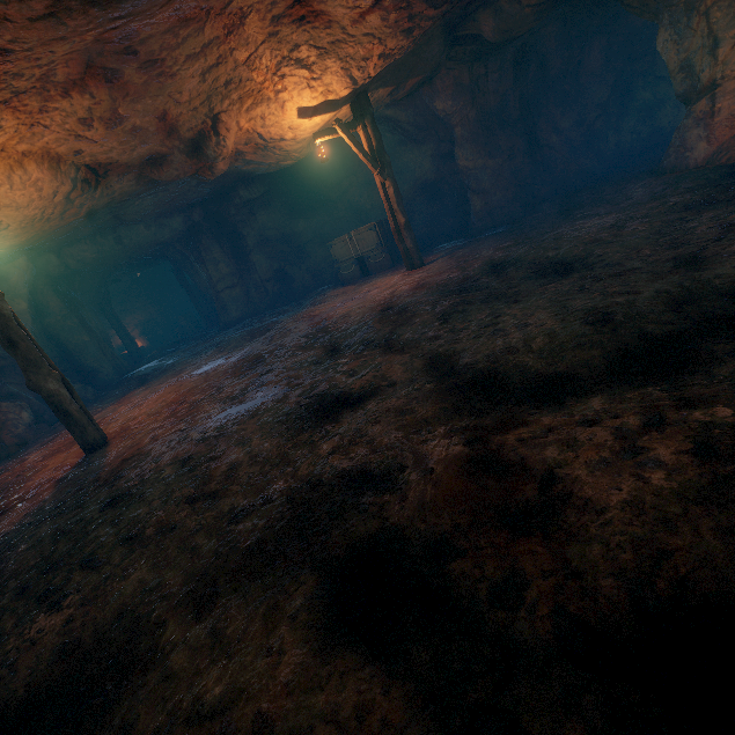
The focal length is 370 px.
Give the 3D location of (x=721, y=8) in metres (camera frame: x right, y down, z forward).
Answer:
(6.33, -6.41, 6.63)

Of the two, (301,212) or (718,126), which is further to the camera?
(301,212)

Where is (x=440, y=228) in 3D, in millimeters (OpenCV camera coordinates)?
(3076, -5864, 15628)

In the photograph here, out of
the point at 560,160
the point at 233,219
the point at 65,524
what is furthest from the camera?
the point at 233,219

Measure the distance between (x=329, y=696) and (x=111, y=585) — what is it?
1969mm

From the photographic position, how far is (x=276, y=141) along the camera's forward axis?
10.5 m

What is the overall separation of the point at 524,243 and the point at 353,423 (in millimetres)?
6445

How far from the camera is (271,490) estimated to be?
2896mm

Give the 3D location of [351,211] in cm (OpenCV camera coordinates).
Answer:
(-76, -740, 1752)

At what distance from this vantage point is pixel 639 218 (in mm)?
6134

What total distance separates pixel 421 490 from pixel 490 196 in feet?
41.6

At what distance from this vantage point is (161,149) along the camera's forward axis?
29.1ft

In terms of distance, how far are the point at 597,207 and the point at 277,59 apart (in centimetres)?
780

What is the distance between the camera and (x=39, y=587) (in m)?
2.66

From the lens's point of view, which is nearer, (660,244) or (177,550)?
(177,550)

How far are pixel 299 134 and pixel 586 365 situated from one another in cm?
1054

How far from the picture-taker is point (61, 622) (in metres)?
2.33

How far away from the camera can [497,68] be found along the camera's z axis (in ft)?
36.9

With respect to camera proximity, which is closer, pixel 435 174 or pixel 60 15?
pixel 60 15

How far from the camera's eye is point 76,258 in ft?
46.0

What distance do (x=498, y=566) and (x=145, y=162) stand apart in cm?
1133

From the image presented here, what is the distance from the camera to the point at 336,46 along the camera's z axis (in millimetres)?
7479

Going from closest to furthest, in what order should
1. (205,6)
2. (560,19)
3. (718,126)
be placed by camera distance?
1. (205,6)
2. (718,126)
3. (560,19)
